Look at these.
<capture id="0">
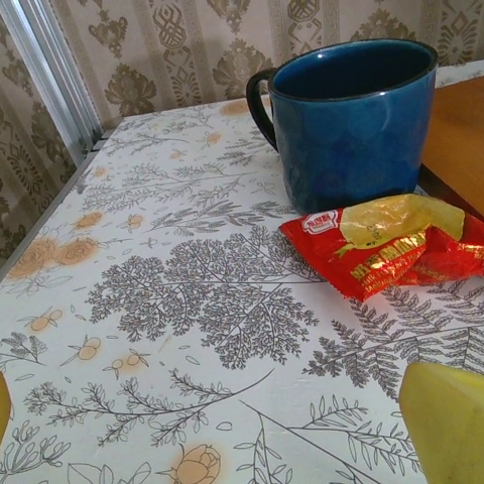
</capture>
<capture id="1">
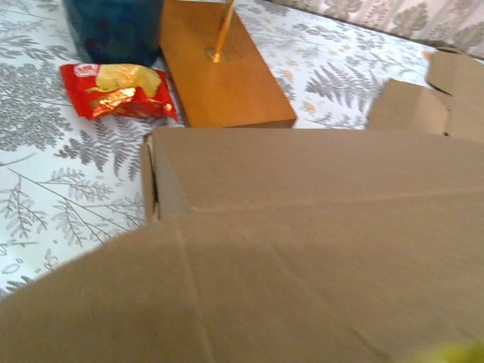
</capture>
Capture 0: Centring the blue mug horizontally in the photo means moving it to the left.
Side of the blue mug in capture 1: left.
